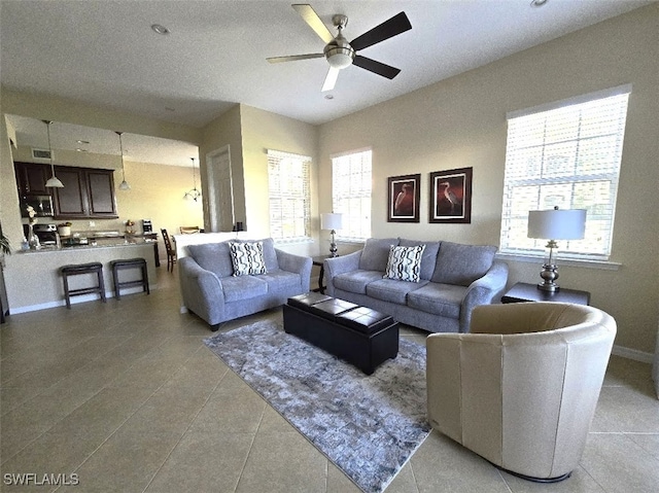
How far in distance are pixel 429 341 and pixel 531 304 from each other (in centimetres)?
77

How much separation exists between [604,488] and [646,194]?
2358 mm

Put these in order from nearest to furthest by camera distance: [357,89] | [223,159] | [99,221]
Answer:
[357,89] → [223,159] → [99,221]

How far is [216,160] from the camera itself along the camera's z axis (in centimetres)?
514

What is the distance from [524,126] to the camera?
294 centimetres

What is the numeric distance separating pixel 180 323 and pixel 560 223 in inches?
162

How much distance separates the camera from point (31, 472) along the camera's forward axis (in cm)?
143

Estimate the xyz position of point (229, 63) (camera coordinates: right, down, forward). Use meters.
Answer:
(-1.14, -2.09, 3.07)

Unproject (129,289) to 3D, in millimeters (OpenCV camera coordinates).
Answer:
(-3494, 755, 4707)

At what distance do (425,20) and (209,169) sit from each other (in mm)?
4306

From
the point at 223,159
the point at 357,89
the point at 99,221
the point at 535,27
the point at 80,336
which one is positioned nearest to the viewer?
the point at 535,27

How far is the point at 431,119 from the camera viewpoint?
3650 millimetres

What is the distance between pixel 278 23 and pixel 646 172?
344 centimetres

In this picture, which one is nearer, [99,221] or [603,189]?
[603,189]

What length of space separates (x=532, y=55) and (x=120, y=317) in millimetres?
5742

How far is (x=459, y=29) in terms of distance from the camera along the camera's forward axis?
252 centimetres

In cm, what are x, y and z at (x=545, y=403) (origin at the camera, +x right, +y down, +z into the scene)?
(98, 72, 123)

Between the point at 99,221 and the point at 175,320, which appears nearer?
the point at 175,320

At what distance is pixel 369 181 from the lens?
15.0 ft

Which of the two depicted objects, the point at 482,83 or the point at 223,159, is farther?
the point at 223,159

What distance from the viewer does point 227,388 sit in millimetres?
2109

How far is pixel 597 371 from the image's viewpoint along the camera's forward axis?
4.06 feet

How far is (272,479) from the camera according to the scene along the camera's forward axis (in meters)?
1.38
